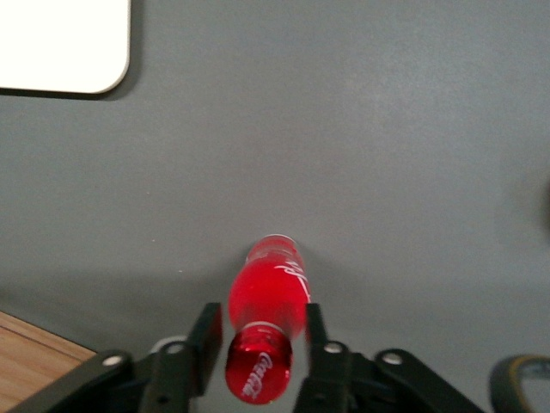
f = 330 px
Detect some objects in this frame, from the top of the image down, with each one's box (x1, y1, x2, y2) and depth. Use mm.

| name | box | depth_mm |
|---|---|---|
| wooden board | [0, 312, 95, 412] | 281 |
| black ring-shaped object | [490, 354, 550, 413] | 275 |

